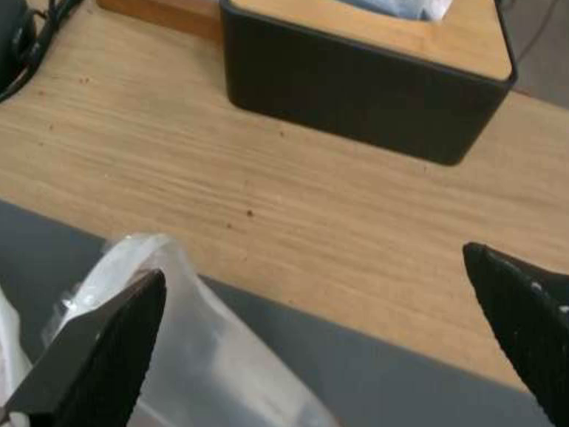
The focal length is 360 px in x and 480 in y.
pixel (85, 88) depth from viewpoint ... 13.5 inches
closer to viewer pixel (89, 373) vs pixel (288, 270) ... pixel (89, 373)
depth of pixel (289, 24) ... 11.2 inches
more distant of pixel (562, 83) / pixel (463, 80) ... pixel (562, 83)
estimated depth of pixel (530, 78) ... 61.4 inches
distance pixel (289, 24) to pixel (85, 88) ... 8.0 inches
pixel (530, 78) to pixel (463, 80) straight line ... 63.5 inches
